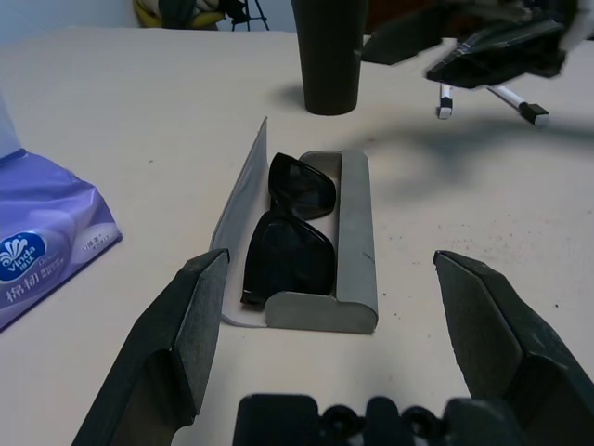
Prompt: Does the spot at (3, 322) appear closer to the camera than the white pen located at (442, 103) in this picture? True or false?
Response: true

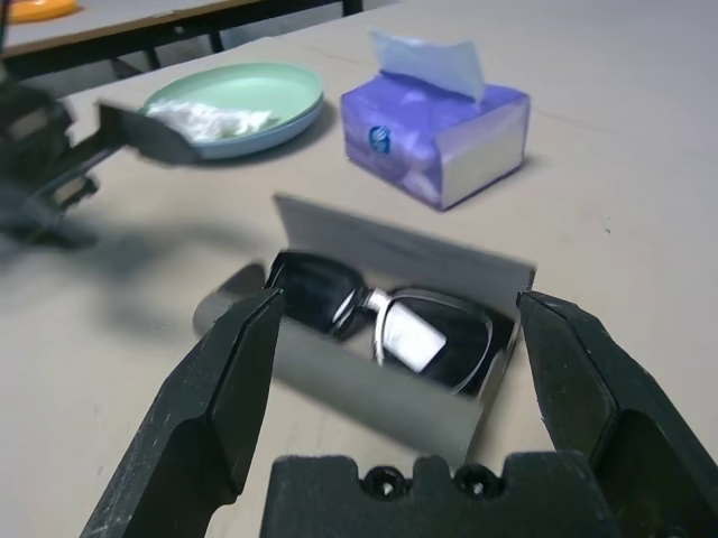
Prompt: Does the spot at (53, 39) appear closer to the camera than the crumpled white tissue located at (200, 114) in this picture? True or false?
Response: false

